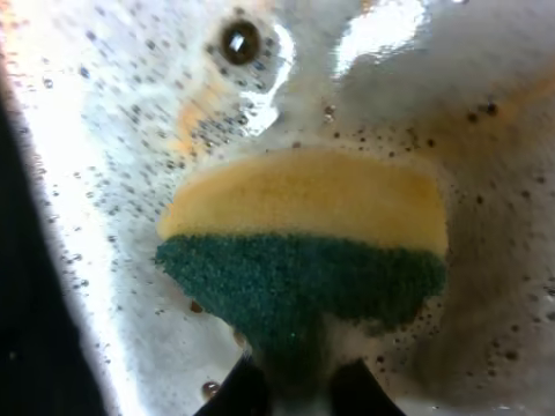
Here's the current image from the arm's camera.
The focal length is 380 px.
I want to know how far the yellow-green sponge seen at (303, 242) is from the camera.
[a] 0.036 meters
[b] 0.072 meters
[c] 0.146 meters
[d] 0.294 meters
[b] 0.072 meters
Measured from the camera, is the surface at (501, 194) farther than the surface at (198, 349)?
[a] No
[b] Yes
[a] No
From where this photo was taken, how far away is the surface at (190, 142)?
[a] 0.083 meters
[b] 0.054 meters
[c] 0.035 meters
[a] 0.083 meters
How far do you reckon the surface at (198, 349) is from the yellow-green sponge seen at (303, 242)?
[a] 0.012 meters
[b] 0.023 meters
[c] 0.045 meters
[c] 0.045 meters
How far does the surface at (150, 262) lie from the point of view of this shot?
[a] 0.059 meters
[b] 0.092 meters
[b] 0.092 meters
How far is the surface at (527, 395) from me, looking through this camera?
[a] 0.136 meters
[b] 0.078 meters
[b] 0.078 meters
